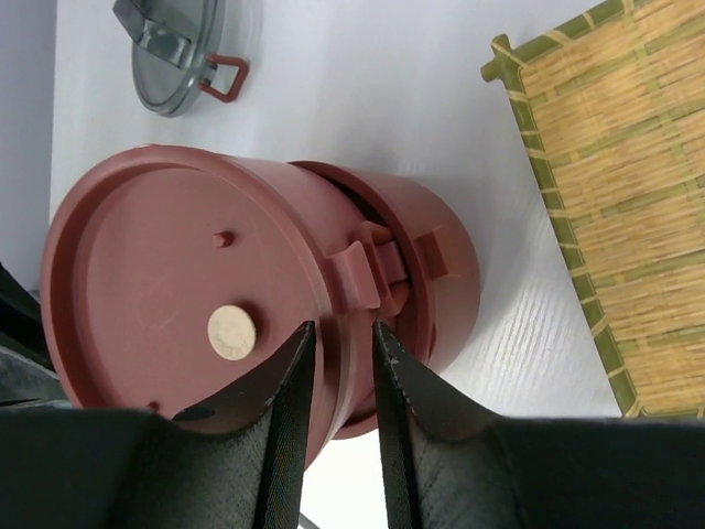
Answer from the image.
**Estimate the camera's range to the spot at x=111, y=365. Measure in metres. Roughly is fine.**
Roughly 0.20 m from the viewpoint.

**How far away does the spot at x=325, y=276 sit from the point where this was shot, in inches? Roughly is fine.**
That's 6 in.

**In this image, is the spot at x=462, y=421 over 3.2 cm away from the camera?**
Yes

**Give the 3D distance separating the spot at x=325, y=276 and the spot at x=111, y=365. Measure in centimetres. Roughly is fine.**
Straight line: 13 cm.

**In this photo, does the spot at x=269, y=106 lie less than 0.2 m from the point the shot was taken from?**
No

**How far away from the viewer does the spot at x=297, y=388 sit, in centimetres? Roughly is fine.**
Around 10 cm.

